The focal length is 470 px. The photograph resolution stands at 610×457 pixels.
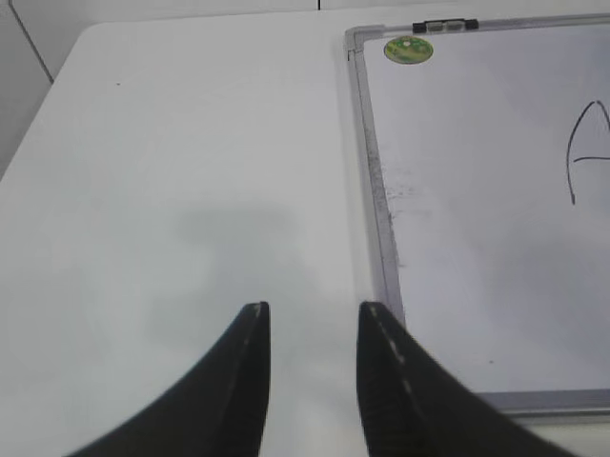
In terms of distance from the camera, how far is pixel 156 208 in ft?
1.360

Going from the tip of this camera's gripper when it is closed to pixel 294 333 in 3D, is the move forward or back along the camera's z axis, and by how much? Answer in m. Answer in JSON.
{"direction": "forward", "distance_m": 0.211}

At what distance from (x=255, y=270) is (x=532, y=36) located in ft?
1.426

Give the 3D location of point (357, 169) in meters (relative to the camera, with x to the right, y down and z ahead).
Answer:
(0.049, -0.040, 0.433)

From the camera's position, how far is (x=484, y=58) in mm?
530

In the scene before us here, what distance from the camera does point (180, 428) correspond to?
0.066 meters

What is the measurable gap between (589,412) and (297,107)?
0.363 m

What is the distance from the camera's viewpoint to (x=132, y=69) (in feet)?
1.827

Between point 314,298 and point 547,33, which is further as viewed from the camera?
point 547,33

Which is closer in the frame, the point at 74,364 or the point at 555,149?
the point at 74,364

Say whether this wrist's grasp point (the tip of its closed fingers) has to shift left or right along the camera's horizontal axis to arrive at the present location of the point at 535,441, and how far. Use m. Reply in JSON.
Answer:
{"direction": "right", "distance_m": 0.029}

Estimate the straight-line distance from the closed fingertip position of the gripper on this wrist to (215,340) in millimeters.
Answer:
227

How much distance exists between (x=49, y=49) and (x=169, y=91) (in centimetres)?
23.2

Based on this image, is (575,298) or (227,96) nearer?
(575,298)

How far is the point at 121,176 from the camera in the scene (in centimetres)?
44.2

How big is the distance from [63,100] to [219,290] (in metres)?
0.321

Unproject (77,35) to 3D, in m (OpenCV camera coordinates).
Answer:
(-0.303, -0.236, 0.630)

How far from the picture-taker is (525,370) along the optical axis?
0.306 meters

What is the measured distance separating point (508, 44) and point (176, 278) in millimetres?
452

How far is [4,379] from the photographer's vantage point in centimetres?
32.0

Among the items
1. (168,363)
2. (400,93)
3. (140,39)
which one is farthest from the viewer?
(140,39)

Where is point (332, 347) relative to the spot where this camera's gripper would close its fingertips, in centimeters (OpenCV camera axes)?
(1.6, 5.8, 20.3)

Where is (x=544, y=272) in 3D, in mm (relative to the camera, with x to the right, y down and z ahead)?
(179, 45, 352)

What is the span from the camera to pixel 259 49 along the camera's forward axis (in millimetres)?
575

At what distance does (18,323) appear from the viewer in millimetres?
347

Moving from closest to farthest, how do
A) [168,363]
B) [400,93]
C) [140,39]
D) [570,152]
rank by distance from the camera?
1. [168,363]
2. [570,152]
3. [400,93]
4. [140,39]

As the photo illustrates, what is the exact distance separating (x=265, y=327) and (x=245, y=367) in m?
0.021
